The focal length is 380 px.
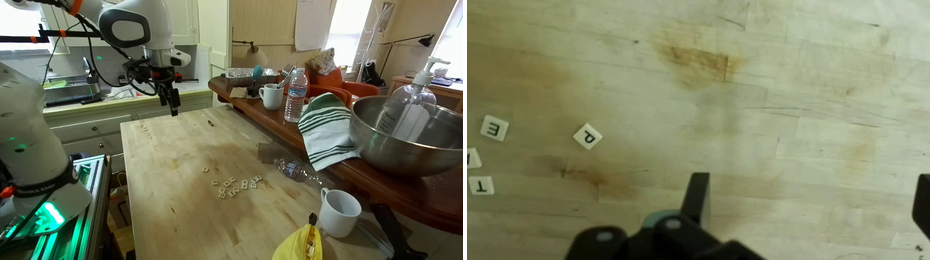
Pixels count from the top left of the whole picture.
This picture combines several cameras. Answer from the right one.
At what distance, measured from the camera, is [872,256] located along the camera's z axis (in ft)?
1.359

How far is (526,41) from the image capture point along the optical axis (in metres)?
0.330

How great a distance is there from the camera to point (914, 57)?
332mm

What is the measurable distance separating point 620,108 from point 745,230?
180 mm

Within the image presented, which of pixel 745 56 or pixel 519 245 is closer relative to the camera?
pixel 745 56

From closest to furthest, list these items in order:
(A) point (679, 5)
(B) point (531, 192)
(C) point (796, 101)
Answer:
(A) point (679, 5), (C) point (796, 101), (B) point (531, 192)

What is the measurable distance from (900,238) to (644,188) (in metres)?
0.290

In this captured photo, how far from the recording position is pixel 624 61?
336 mm

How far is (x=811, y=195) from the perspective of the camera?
384 millimetres

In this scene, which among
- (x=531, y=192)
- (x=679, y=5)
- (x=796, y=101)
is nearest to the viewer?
(x=679, y=5)

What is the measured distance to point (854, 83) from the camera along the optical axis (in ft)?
1.118

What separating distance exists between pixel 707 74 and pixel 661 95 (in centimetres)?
4.5

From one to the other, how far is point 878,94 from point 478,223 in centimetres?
40.4

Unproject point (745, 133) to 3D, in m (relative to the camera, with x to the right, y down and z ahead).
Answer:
(0.044, 0.003, 0.359)

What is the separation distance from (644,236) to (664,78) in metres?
0.236

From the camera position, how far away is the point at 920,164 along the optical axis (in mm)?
371

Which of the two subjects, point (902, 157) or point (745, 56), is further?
point (902, 157)

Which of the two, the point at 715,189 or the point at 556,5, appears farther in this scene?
the point at 715,189

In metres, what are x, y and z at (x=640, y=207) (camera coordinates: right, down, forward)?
(-0.058, 0.078, 0.388)

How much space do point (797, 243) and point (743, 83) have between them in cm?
19.2

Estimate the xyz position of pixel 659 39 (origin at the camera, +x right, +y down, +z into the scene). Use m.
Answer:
(-0.032, -0.076, 0.329)

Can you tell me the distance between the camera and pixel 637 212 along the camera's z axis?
0.390 metres

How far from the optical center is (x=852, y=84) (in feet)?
1.121
